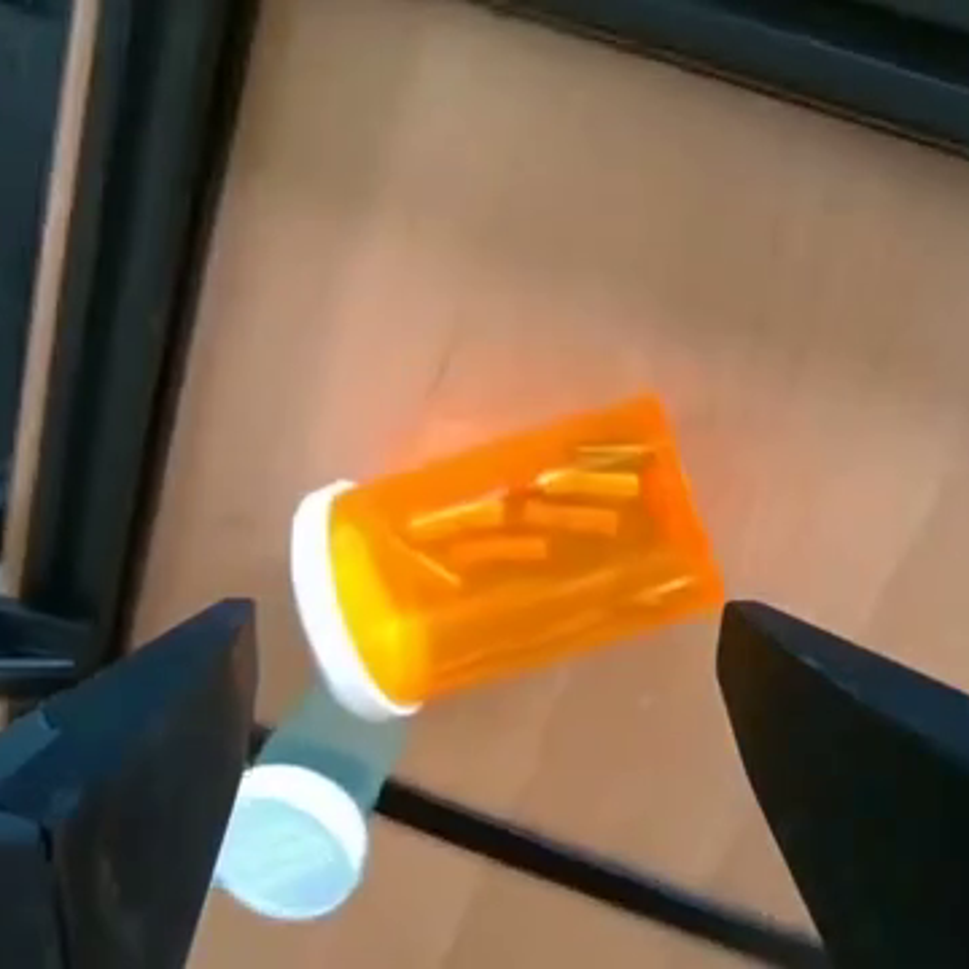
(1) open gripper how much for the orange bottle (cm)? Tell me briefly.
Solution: Something like 4.5 centimeters.
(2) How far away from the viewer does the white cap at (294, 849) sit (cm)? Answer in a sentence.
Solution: It's about 14.4 centimeters away.
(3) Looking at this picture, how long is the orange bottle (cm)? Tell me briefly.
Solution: 7.6 centimeters end to end.
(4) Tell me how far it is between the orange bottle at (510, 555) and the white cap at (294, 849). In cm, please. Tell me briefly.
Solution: Straight line: 6.7 centimeters.
